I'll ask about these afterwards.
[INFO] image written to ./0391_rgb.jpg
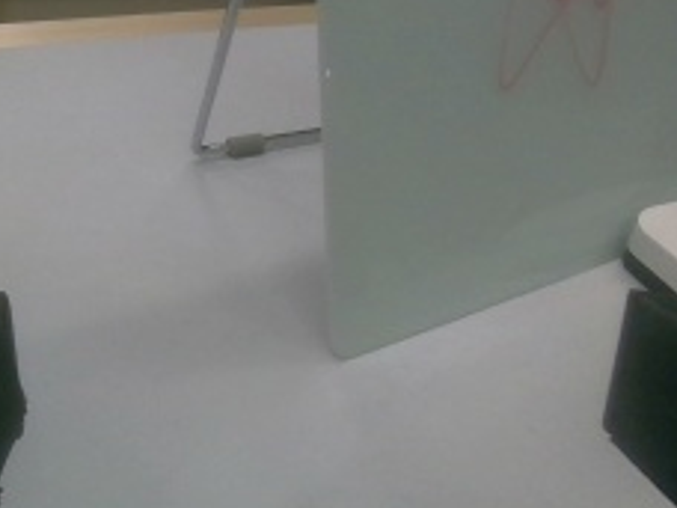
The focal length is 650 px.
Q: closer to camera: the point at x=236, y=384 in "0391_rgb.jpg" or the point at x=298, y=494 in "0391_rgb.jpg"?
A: the point at x=298, y=494 in "0391_rgb.jpg"
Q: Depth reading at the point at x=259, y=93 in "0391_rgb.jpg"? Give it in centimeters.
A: about 43.5 cm
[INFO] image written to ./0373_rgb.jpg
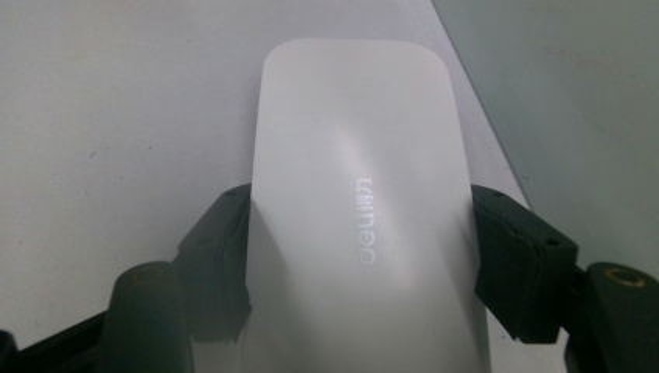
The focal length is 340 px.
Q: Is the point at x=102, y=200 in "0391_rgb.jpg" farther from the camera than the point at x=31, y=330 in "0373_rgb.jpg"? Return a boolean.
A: true
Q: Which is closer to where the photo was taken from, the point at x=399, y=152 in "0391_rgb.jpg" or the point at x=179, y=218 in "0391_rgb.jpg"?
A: the point at x=399, y=152 in "0391_rgb.jpg"
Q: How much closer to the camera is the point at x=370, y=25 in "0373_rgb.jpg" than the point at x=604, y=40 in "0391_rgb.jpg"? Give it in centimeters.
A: 12.0 cm
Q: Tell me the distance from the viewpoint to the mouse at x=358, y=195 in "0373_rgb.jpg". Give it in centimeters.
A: about 8.3 cm
